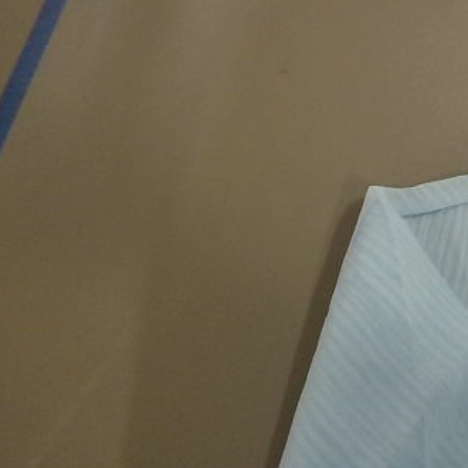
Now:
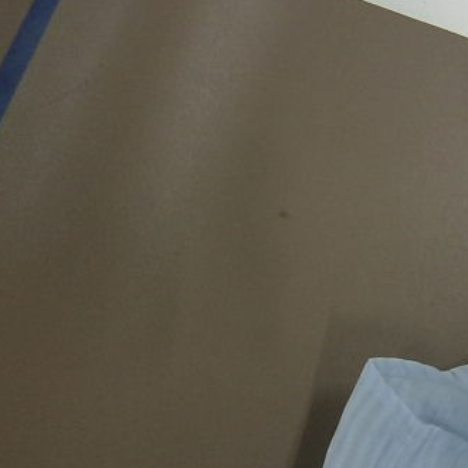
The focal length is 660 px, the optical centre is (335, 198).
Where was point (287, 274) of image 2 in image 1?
[289, 113]
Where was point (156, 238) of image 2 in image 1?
[189, 86]
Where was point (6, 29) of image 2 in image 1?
out of view
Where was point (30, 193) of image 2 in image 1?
[93, 52]
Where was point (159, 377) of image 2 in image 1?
[196, 183]
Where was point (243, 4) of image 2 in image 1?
out of view
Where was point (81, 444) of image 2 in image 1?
[142, 226]
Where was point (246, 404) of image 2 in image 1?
[261, 203]
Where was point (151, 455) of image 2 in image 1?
[193, 235]
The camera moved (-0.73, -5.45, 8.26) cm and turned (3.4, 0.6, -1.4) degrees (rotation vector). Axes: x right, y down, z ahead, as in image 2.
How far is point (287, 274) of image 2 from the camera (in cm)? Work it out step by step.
In image 1: (289, 113)
Lens distortion: small
Without the rotation = (289, 113) rotated by (-3.4, -0.6, 1.4) degrees = (284, 151)
Shift in y = 151 − 274 = -123 px
Pixels from centre = 151 − 198 = -47 px
Depth = (focal length × move down − pixels from centre × move ahead) / shift = (660 × (-5.45) − (-47) × 8.26) / (-123) = (-3597 − (-388.22)) / (-123) = -3208.78 / (-123) = 26.1 cm
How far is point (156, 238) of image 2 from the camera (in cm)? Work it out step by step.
In image 1: (189, 86)
Lens distortion: small
Without the rotation = (189, 86) rotated by (-3.4, -0.6, 1.4) degrees = (185, 122)
Shift in y = 122 − 238 = -116 px
Pixels from centre = 122 − 198 = -76 px
Depth = (focal length × move down − pixels from centre × move ahead) / shift = (660 × (-5.45) − (-76) × 8.26) / (-116) = (-3597 − (-627.76)) / (-116) = -2969.24 / (-116) = 25.6 cm
